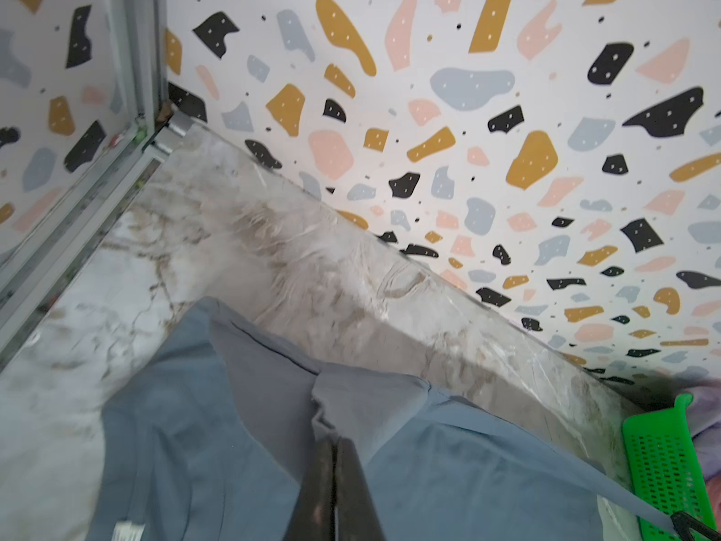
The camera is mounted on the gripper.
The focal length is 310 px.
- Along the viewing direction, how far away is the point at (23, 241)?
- 25.6 cm.
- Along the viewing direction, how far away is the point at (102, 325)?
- 23.6 cm.
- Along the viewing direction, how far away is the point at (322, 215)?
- 38.9 cm.
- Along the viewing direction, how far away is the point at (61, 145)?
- 26.5 cm.
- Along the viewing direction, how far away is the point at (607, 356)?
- 57.6 cm.
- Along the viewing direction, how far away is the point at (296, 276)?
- 34.2 cm.
